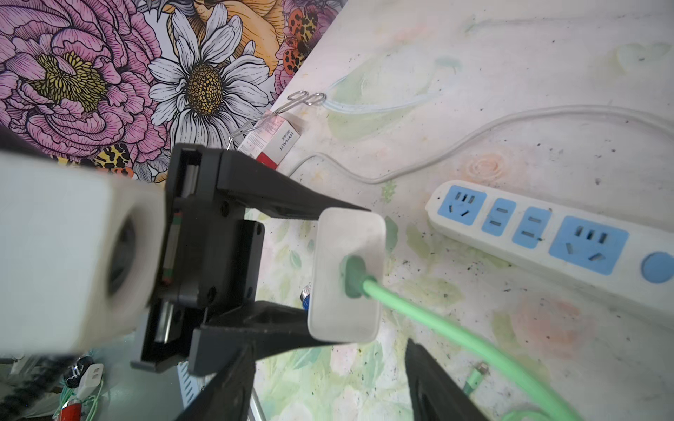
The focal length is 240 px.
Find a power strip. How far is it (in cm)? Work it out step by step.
Position in the image: (607, 256)
Opposite edges: (545, 277), (573, 208)
Span in pixels = sqrt((573 - 545)^2 + (277 - 208)^2) = 74 px
Real span ≈ 5.6 cm
Depth = focal length * real span / span in pixels = 240 * 5.6 / 74 = 18.2 cm
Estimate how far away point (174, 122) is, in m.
0.57
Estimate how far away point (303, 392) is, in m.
0.28
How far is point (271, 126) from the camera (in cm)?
48.9
